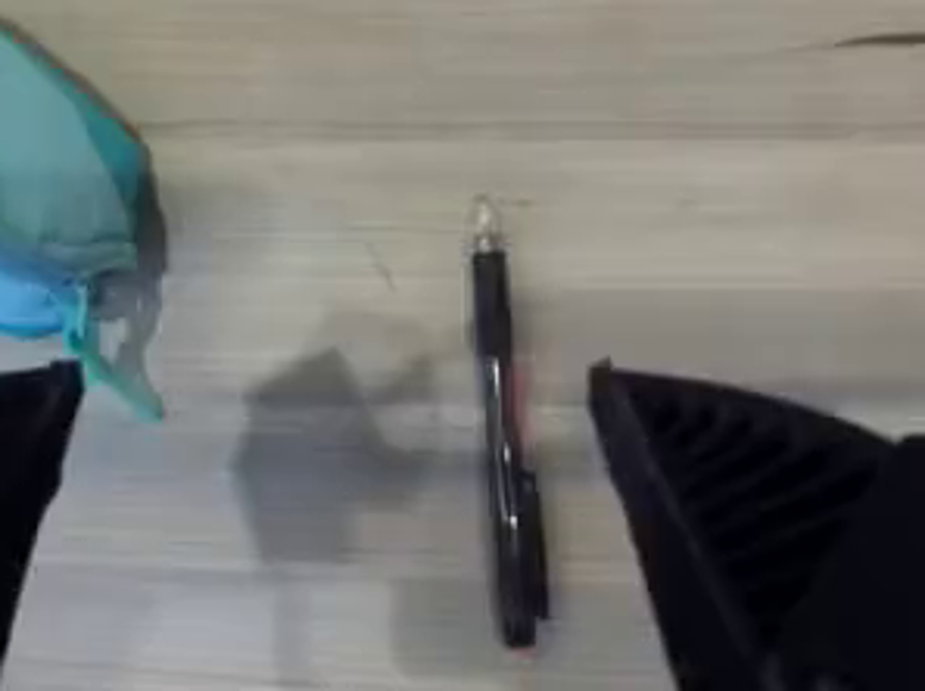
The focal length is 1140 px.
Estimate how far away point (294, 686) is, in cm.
37.8
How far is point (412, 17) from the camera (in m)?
0.388
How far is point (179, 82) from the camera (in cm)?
39.4
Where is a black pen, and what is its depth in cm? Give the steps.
Pixel: (509, 477)
Opposite edges: (488, 200), (525, 649)
Span in the image = sqrt((525 - 488)^2 + (649 - 200)^2) = 451 px
Real span: about 14.6 cm
Distance from the camera = focal length * real span / span in the image = 1140 * 14.6 / 451 = 36.9 cm
